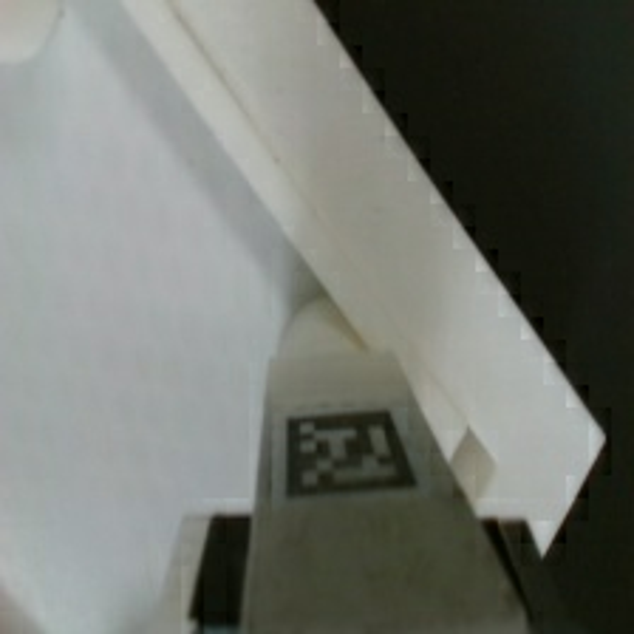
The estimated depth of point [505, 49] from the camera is 12.9 centimeters.
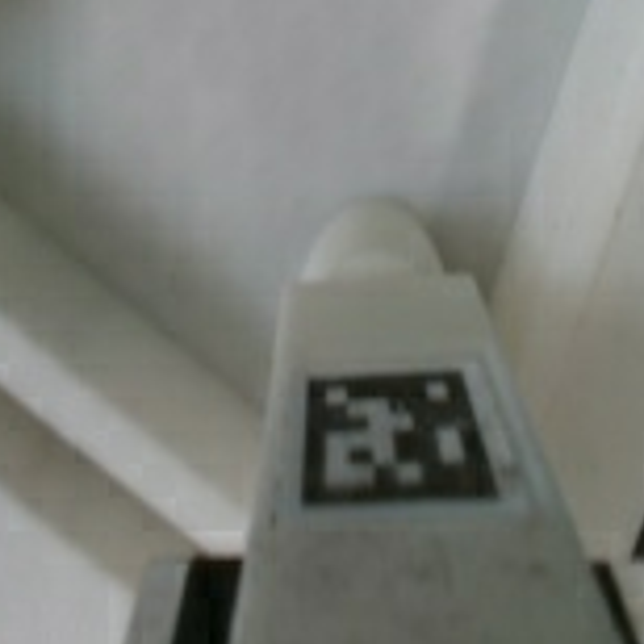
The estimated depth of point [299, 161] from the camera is 13.5 centimeters.
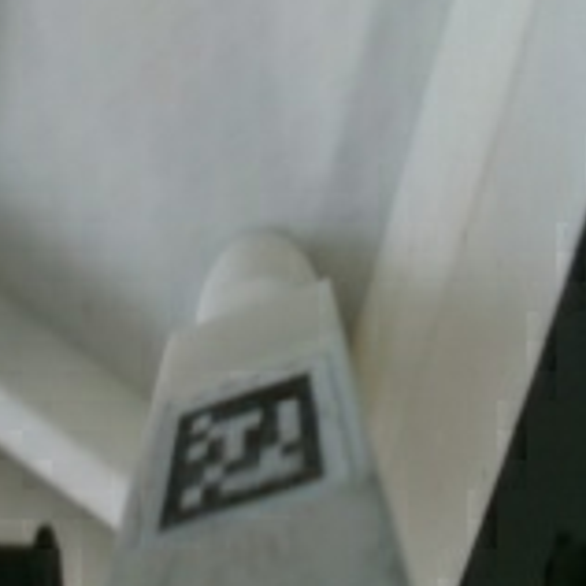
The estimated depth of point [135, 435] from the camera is 13.4 centimeters.
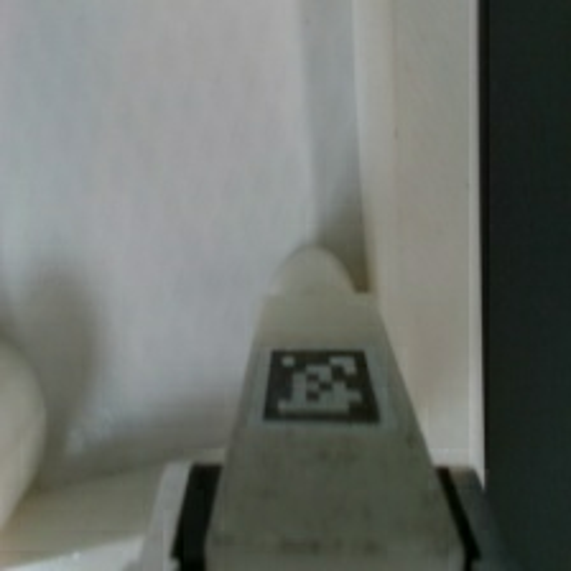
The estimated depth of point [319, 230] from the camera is 13.5 centimeters.
